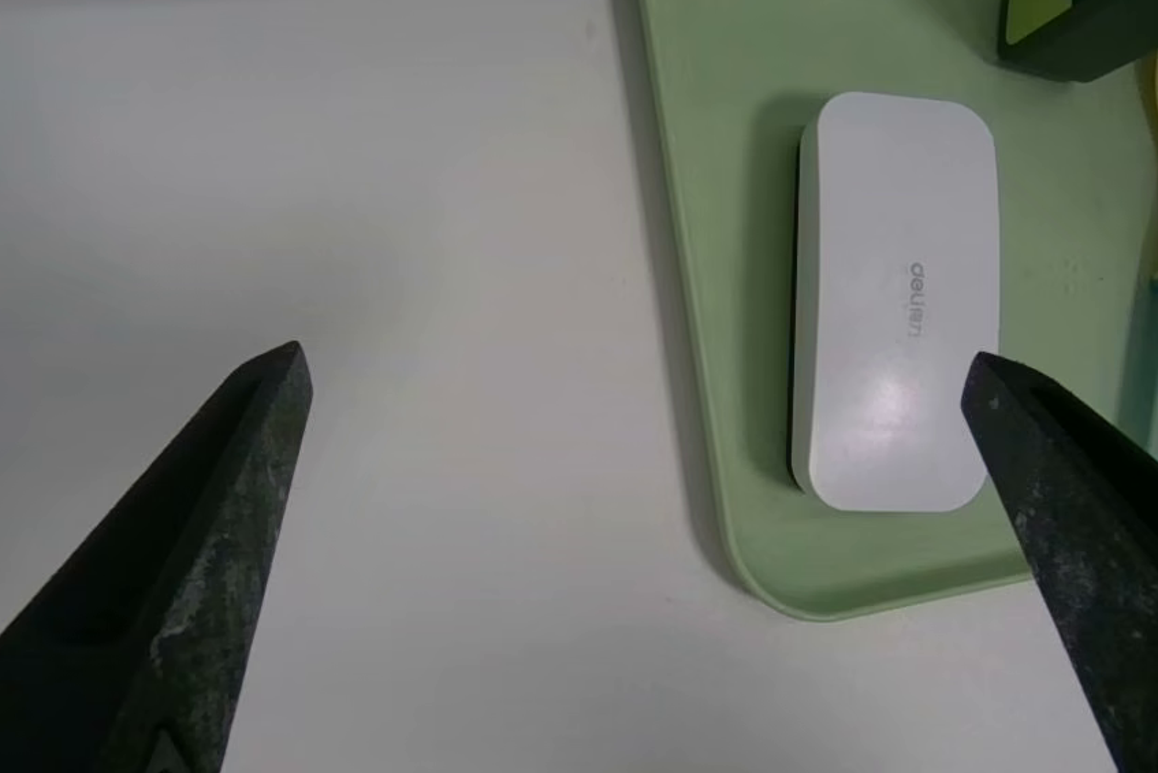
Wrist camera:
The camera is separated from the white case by 26.4 cm.
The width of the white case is 6.3 cm.
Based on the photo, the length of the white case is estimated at 12.9 cm.
